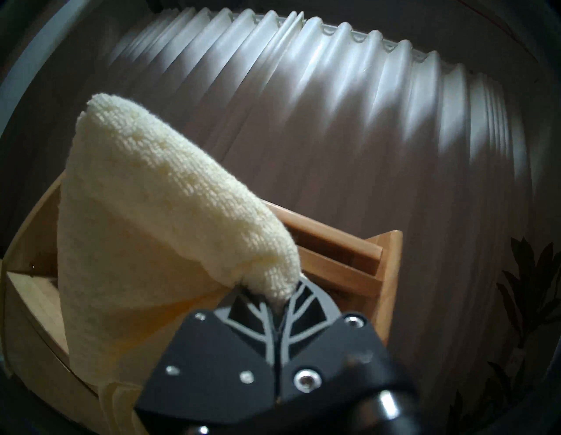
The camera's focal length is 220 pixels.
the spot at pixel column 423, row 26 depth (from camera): 50 in
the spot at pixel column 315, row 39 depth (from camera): 56 in
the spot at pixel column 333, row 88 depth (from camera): 51 in
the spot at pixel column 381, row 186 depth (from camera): 43 in
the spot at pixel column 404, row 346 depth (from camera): 34 in
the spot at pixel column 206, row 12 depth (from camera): 64 in
